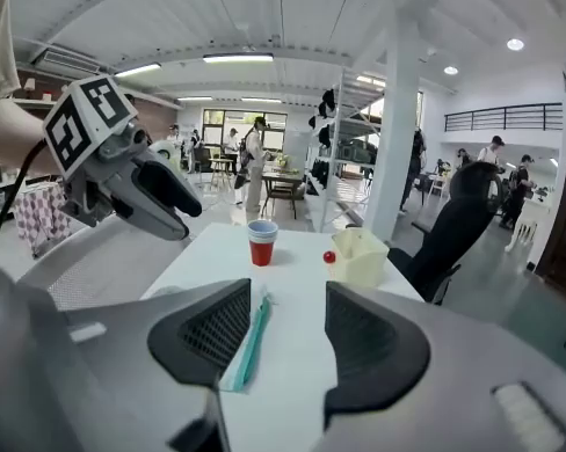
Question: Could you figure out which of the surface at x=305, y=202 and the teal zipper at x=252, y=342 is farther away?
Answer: surface at x=305, y=202

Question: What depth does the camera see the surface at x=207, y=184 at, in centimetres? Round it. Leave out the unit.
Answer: 393

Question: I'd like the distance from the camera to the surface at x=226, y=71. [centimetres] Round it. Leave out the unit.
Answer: 285

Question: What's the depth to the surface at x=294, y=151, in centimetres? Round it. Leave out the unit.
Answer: 429

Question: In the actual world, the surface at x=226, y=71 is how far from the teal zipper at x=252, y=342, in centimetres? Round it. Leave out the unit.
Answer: 459

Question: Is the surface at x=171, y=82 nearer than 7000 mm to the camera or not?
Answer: yes

